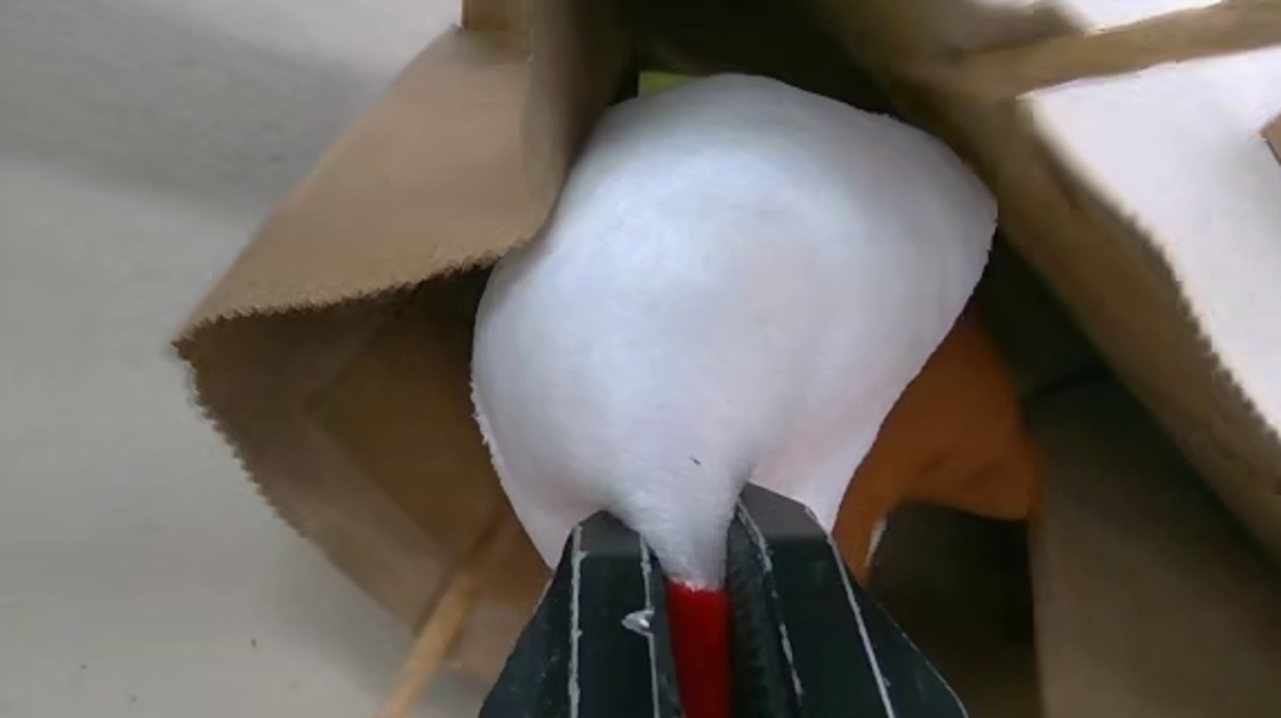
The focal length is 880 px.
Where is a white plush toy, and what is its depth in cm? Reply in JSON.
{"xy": [762, 250], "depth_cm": 9.2}
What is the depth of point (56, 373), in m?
0.162
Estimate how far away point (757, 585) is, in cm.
7.3
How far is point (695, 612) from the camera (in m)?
0.082
